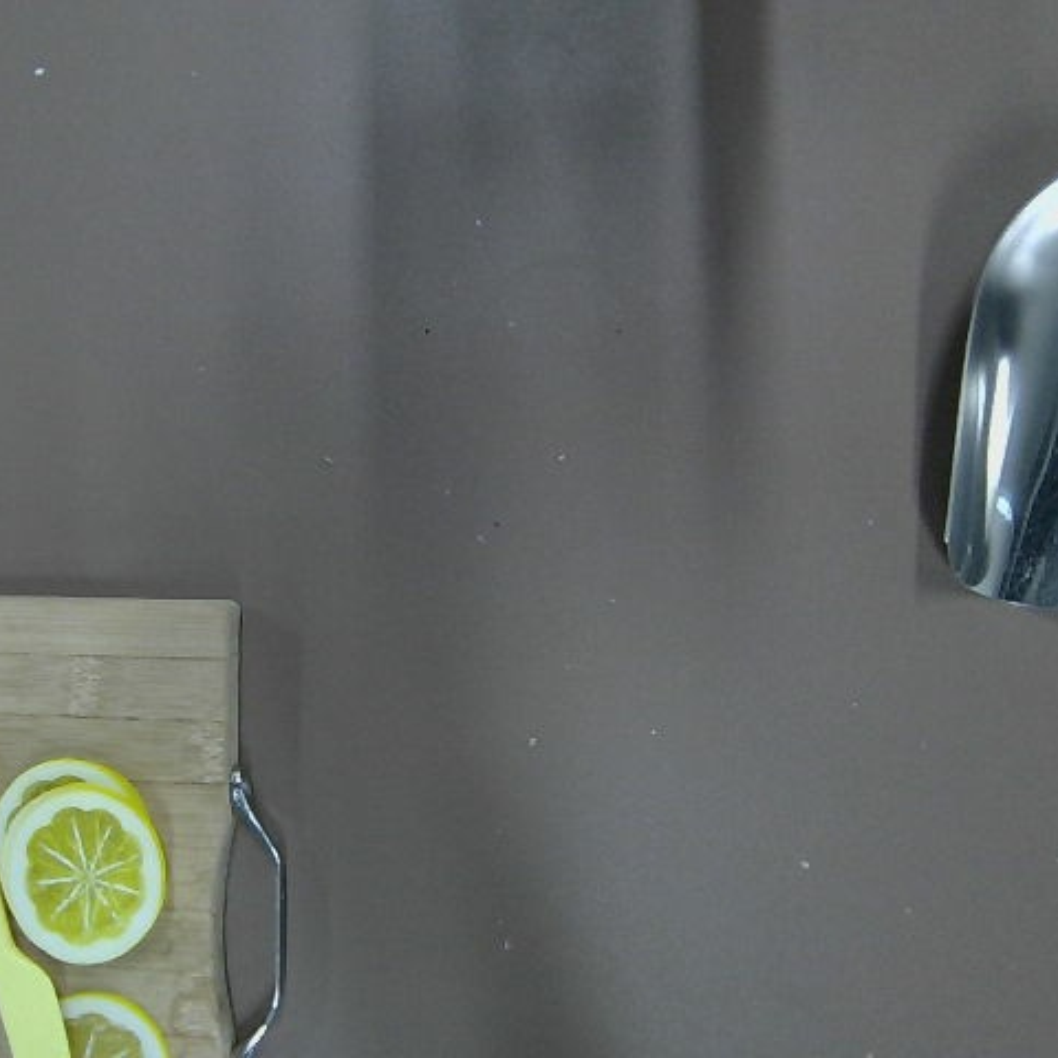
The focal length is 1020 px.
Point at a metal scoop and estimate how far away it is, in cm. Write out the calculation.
Position in the image: (1028, 508)
Endpoints: (1027, 206), (1027, 602)
Apparent size = 602 - 206 = 396 px
True size: about 13.0 cm
Depth = focal length * true size / apparent size = 1020 * 13.0 / 396 = 33.5 cm
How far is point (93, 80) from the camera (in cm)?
39.4
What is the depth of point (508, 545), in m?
0.372
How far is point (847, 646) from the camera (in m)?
0.358
